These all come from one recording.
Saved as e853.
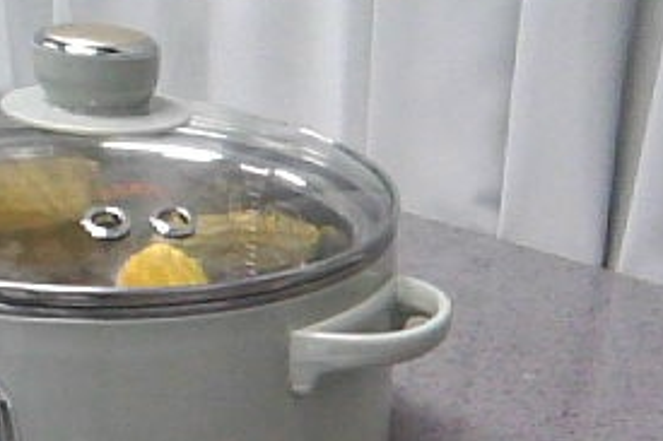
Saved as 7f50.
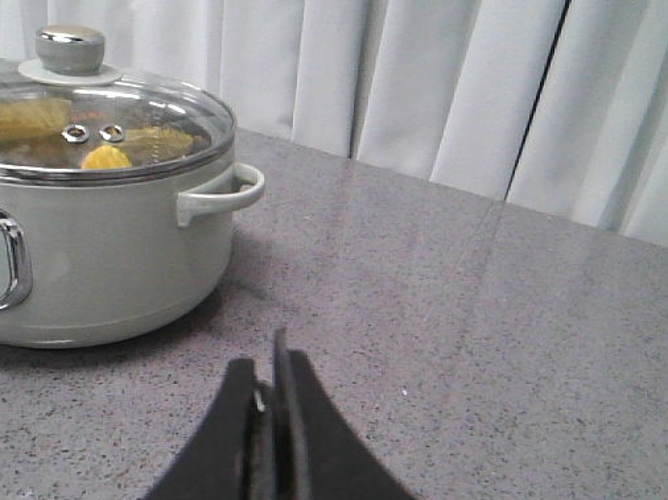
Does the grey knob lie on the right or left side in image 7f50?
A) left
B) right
A)
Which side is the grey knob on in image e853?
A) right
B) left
B)
